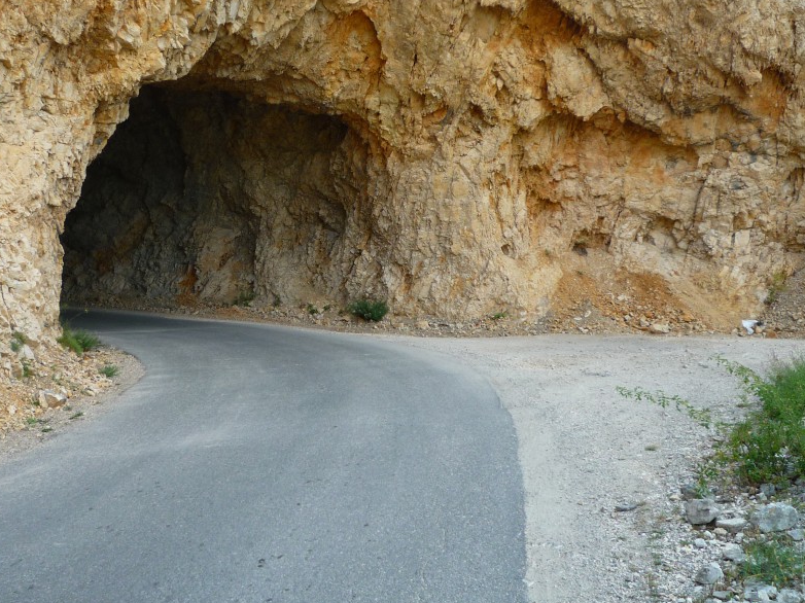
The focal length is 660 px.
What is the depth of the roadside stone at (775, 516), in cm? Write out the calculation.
Edges: (752, 520), (798, 514)
True size ≈ 27.0 cm
Size in the image = √((798 - 752)² + (520 - 514)²) = 46 px
Depth = focal length · true size / size in the image = 660 · 27.0 / 46 = 387.4 cm
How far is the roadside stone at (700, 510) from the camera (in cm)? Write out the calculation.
Edges: (685, 512), (719, 512)
True size ≈ 21.4 cm
Size in the image = 719 - 685 = 34 px
Depth = focal length · true size / size in the image = 660 · 21.4 / 34 = 415.4 cm
